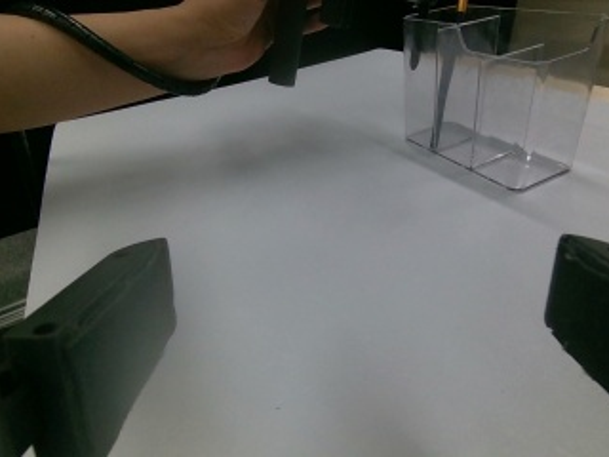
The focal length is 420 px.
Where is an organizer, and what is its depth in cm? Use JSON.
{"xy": [501, 61], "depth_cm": 24.9}
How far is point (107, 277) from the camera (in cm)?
7.2
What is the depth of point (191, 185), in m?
0.346
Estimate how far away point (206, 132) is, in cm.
44.7
